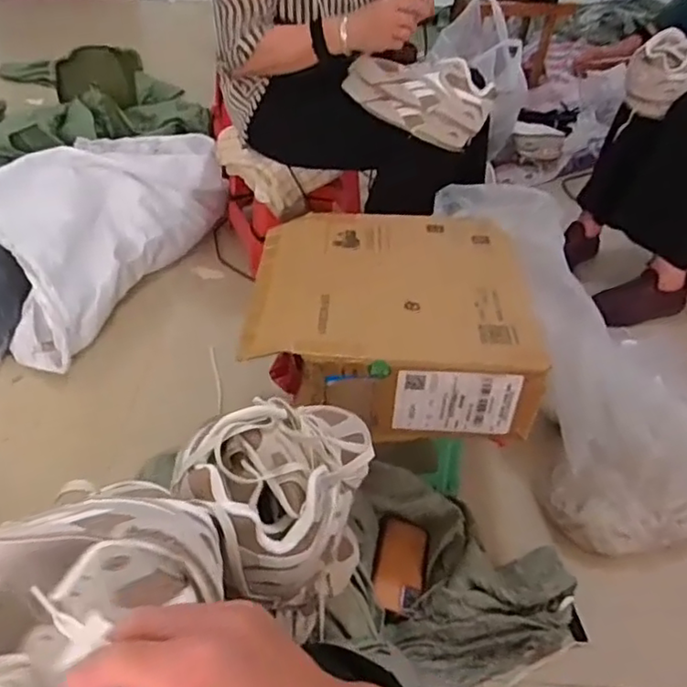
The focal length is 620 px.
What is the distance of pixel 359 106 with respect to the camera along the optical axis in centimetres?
122.7

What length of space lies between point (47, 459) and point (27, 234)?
1.712 feet

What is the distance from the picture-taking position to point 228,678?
233mm

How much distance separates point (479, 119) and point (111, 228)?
82.1cm

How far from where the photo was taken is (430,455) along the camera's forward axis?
38.48 inches

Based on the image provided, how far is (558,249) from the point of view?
3.219ft

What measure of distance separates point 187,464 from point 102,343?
0.893 m

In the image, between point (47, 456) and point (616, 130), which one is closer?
point (47, 456)

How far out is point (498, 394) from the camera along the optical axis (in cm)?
78.7

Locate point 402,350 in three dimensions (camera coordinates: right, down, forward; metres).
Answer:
(0.072, 0.010, 0.776)

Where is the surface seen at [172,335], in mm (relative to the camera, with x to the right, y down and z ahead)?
(-371, -17, 1322)

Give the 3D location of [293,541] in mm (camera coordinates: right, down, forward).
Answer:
(-39, 154, 472)

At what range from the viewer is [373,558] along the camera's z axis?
2.916ft

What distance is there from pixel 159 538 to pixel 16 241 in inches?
44.78

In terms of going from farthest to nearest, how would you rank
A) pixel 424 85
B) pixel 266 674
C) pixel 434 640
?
pixel 424 85 > pixel 434 640 > pixel 266 674

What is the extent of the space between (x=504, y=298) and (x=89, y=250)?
0.913m

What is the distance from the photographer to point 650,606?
3.035 ft

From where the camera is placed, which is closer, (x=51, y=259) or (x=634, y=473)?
(x=634, y=473)

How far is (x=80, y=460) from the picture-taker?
106.5 cm

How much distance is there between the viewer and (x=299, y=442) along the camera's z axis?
532 mm

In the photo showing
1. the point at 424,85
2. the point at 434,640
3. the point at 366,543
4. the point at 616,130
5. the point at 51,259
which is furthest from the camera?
the point at 616,130

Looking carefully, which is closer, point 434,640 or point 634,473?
point 434,640

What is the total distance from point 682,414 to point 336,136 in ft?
2.671
